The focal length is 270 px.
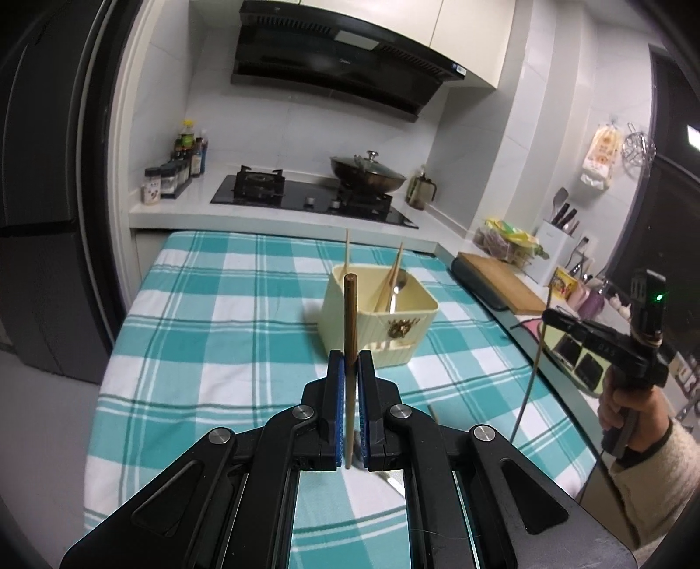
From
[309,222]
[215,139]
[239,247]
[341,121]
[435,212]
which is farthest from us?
[435,212]

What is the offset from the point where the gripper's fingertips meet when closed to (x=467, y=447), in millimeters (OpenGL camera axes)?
(34, -9, 70)

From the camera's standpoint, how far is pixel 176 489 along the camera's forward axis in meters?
0.040

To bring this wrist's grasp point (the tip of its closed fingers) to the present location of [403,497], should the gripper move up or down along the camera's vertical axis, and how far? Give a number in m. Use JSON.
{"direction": "down", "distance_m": 0.225}

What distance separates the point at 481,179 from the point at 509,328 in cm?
69.7

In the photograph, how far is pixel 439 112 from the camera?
119.1 cm

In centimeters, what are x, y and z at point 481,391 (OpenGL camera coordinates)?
(25.7, -19.6, -44.8)

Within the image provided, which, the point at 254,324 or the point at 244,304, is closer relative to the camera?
the point at 254,324

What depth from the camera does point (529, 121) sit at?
2.674ft

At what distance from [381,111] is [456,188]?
1.758 feet

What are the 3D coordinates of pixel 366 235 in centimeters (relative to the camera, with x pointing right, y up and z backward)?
(6.0, 17.4, -84.4)

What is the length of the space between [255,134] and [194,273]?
859 millimetres

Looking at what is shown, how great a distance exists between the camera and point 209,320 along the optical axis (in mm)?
431

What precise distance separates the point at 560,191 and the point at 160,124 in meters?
1.594

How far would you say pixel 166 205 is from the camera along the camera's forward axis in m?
0.654

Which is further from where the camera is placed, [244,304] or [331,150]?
[331,150]

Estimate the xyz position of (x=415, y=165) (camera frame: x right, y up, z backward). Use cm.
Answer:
(37.6, 68.8, -135.1)

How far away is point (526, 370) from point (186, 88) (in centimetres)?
154.5

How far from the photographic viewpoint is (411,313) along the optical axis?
38.5cm

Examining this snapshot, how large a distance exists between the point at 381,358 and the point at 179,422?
0.322 m

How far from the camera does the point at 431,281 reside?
0.782 metres

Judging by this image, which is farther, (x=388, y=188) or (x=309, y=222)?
(x=388, y=188)

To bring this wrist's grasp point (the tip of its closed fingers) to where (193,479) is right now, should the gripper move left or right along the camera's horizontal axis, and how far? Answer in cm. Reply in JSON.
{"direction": "left", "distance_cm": 3.7}

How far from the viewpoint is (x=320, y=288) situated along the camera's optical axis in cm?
60.6

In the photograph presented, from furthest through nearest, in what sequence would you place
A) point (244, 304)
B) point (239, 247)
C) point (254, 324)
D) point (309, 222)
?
point (309, 222) → point (239, 247) → point (244, 304) → point (254, 324)

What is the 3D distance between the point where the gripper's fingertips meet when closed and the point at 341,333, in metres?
0.263

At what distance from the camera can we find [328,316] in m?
0.439
